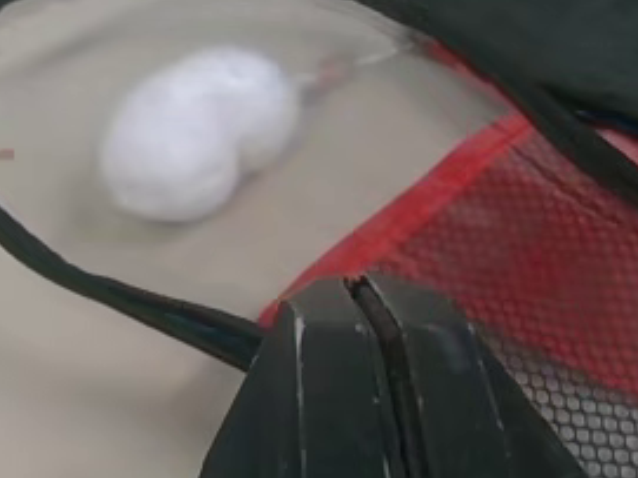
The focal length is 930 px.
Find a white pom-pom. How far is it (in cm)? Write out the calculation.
Position in the image: (213, 118)
Edge pixels: (114, 201), (275, 63)
Apparent size = sqrt((275 - 114)^2 + (201 - 63)^2) = 212 px
Physical size ≈ 6.1 cm
Distance from the camera = focal length * physical size / apparent size = 930 * 6.1 / 212 = 26.8 cm
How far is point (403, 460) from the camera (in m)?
0.065
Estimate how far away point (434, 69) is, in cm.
29.9
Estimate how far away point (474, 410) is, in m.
0.069
